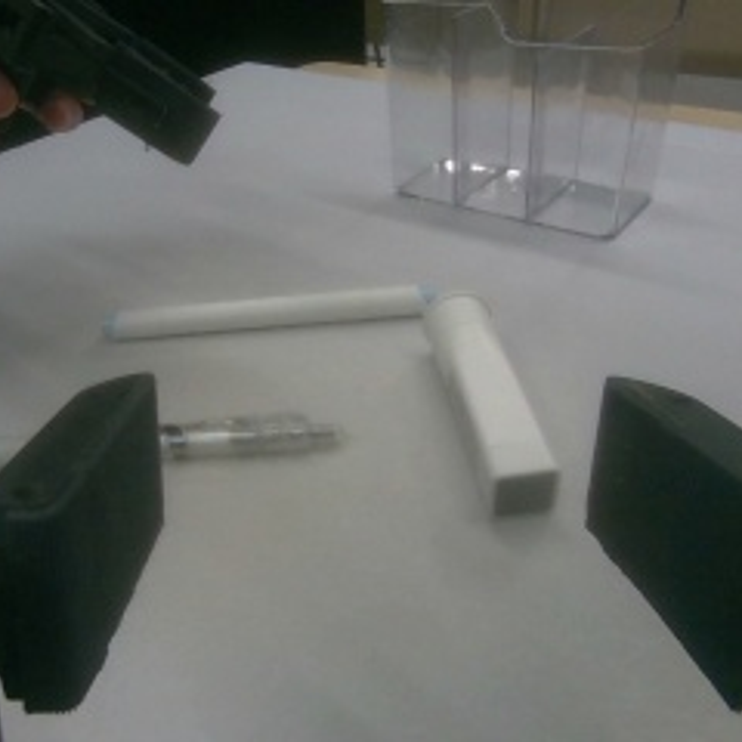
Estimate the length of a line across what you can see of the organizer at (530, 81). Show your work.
Actual span: about 13.2 cm
Opposite edges: (391, 119), (666, 119)
Span in the image = 666 - 391 = 275 px
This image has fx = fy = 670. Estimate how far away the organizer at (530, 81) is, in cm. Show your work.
Distance = focal length * actual span / span in the image = 670 * 13.2 / 275 = 32.2 cm
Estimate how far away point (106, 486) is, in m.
0.077
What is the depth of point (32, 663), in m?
0.068
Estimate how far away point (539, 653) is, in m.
0.168
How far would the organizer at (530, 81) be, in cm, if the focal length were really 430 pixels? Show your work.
Distance = focal length * actual span / span in the image = 430 * 13.2 / 275 = 20.6 cm
